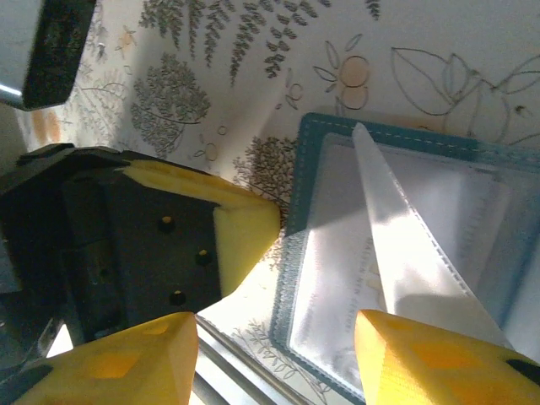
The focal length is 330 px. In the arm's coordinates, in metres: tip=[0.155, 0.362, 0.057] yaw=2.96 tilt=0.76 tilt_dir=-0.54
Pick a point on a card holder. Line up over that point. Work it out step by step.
Card holder: pixel (337, 279)
Where the gripper would land: (347, 281)
Gap right in the picture ≈ -0.004 m
Gap up in the picture ≈ 0.000 m
Picture right, in the arm's axes = (cos(yaw), sin(yaw)) = (cos(2.96), sin(2.96)) = (-0.984, 0.181)
Picture up, in the arm's axes = (-sin(yaw), cos(yaw)) = (-0.181, -0.984)
Move = gap right × picture right + gap up × picture up = -0.004 × (-0.984, 0.181) + 0.000 × (-0.181, -0.984) = (0.004, -0.001) m
Goal = tip + move = (0.155, 0.362) + (0.004, -0.001) = (0.159, 0.361) m
Distance to move = √(0.004² + (-0.001)²) = 0.004 m
Lined up before moving (within 0.02 m)? 0.004 < 0.02, so yes
